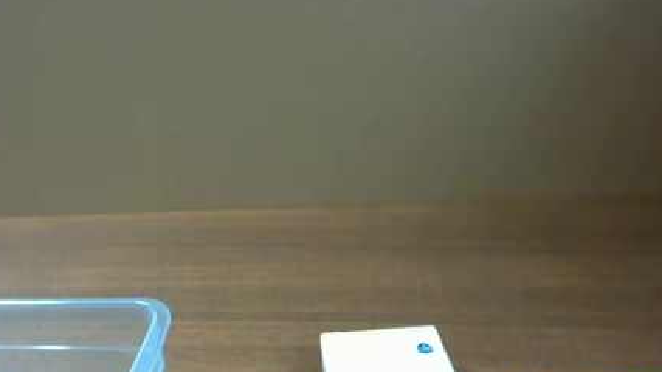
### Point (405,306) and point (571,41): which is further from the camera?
point (571,41)

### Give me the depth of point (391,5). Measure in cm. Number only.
55.0

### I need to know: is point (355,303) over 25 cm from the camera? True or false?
true

